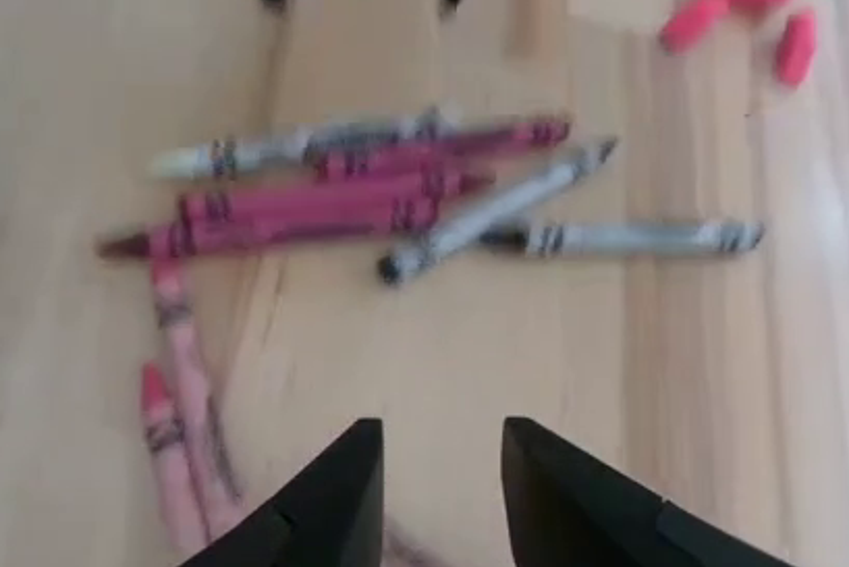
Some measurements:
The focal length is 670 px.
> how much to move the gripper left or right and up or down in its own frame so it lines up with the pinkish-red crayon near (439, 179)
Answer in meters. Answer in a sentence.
The sideways and vertical offset from the gripper's axis to the pinkish-red crayon near (439, 179) is 0.005 m to the right and 0.027 m up.
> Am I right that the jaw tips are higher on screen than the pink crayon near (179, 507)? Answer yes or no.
Yes.
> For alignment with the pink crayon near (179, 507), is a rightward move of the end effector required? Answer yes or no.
No.
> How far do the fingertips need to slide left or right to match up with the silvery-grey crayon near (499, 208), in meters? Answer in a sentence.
Measured sideways from the fingers, the position of the silvery-grey crayon near (499, 208) is 0.023 m to the right.
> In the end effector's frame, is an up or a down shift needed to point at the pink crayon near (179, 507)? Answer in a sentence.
To aim directly at the pink crayon near (179, 507), the end effector must shift, in its own frame, down.
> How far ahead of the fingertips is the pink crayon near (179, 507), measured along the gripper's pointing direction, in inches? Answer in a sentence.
The gripper's remaining advance to be level with the pink crayon near (179, 507) is 1.5 in.
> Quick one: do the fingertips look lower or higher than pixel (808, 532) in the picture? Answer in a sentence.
In the picture, the fingertips appear higher than pixel (808, 532).
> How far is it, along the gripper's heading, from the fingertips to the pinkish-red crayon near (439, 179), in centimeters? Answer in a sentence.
The gripper's remaining advance to be level with the pinkish-red crayon near (439, 179) is 10.4 cm.
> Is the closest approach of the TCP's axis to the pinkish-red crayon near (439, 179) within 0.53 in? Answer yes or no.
No.
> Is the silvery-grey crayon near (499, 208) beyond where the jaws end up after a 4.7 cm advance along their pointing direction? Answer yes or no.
Yes.
